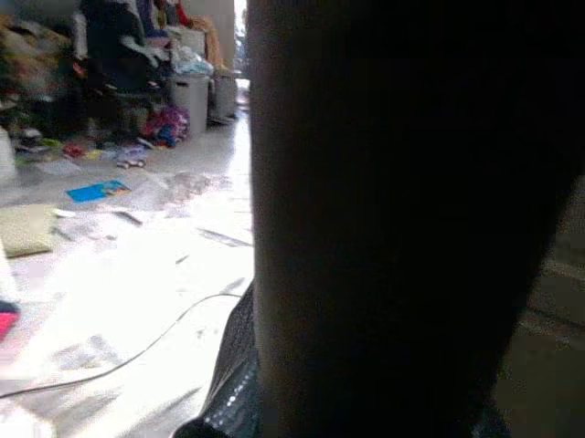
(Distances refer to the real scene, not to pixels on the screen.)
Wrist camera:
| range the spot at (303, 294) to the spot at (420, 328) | 0.023 m |
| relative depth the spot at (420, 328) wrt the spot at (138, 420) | -0.851 m |
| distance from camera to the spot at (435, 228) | 0.065 m |
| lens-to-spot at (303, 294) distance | 0.073 m |
